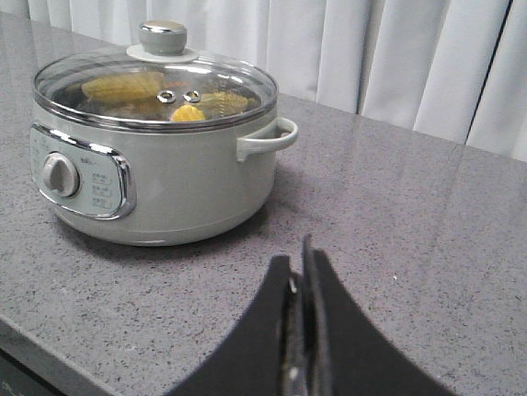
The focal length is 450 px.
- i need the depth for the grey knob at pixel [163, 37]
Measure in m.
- ~0.442 meters
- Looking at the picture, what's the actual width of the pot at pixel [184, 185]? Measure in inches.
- ~9.9 inches
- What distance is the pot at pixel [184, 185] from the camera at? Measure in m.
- ~0.399 meters
